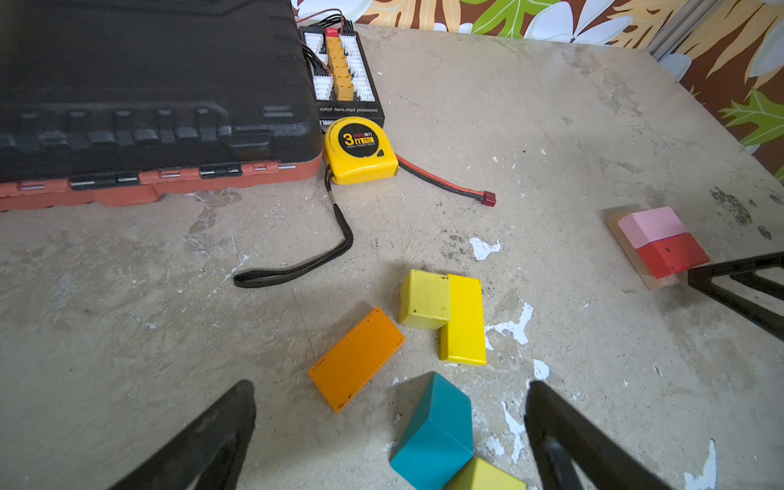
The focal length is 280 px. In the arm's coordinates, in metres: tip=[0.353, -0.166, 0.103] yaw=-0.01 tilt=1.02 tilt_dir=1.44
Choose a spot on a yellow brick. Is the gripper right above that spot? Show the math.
Yellow brick: pixel (464, 323)
Going straight down, the gripper lands at: (358, 409)
Error right in the picture ≈ 0.071 m
Error up in the picture ≈ 0.050 m
Picture right, in the arm's axes = (cos(yaw), sin(yaw)) = (cos(-0.01), sin(-0.01)) = (1.000, -0.010)
Picture up, in the arm's axes = (-sin(yaw), cos(yaw)) = (0.010, 1.000)
Move = error right × picture right + error up × picture up = 0.071 × (1.000, -0.010) + 0.050 × (0.010, 1.000) = (0.071, 0.049) m
Target = tip + move = (0.353, -0.166) + (0.071, 0.049) = (0.424, -0.117) m
Distance to move = √(0.071² + 0.049²) = 0.086 m
Lined up (within 0.02 m)? 0.086 ≥ 0.02, so no
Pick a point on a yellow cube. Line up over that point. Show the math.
Yellow cube: pixel (423, 299)
Going straight down, the gripper lands at: (358, 409)
Error right in the picture ≈ 0.036 m
Error up in the picture ≈ 0.058 m
Picture right, in the arm's axes = (cos(yaw), sin(yaw)) = (cos(-0.01), sin(-0.01)) = (1.000, -0.010)
Picture up, in the arm's axes = (-sin(yaw), cos(yaw)) = (0.010, 1.000)
Move = error right × picture right + error up × picture up = 0.036 × (1.000, -0.010) + 0.058 × (0.010, 1.000) = (0.037, 0.058) m
Target = tip + move = (0.353, -0.166) + (0.037, 0.058) = (0.390, -0.108) m
Distance to move = √(0.037² + 0.058²) = 0.069 m
Lined up already (within 0.02 m)? 0.069 ≥ 0.02, so no
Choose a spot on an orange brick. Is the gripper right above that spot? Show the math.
Orange brick: pixel (356, 358)
Going straight down, the gripper lands at: (358, 409)
Error right in the picture ≈ -0.004 m
Error up in the picture ≈ 0.026 m
Picture right, in the arm's axes = (cos(yaw), sin(yaw)) = (cos(-0.01), sin(-0.01)) = (1.000, -0.010)
Picture up, in the arm's axes = (-sin(yaw), cos(yaw)) = (0.010, 1.000)
Move = error right × picture right + error up × picture up = -0.004 × (1.000, -0.010) + 0.026 × (0.010, 1.000) = (-0.004, 0.026) m
Target = tip + move = (0.353, -0.166) + (-0.004, 0.026) = (0.349, -0.140) m
Distance to move = √((-0.004)² + 0.026²) = 0.026 m
Lined up (within 0.02 m)? 0.026 ≥ 0.02, so no
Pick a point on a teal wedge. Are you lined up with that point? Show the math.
Teal wedge: pixel (437, 427)
Going straight down, the gripper lands at: (358, 409)
Error right in the picture ≈ 0.040 m
Error up in the picture ≈ -0.009 m
Picture right, in the arm's axes = (cos(yaw), sin(yaw)) = (cos(-0.01), sin(-0.01)) = (1.000, -0.010)
Picture up, in the arm's axes = (-sin(yaw), cos(yaw)) = (0.010, 1.000)
Move = error right × picture right + error up × picture up = 0.040 × (1.000, -0.010) + (-0.009) × (0.010, 1.000) = (0.040, -0.009) m
Target = tip + move = (0.353, -0.166) + (0.040, -0.009) = (0.393, -0.175) m
Distance to move = √(0.040² + (-0.009)²) = 0.041 m
Lined up (within 0.02 m)? 0.041 ≥ 0.02, so no
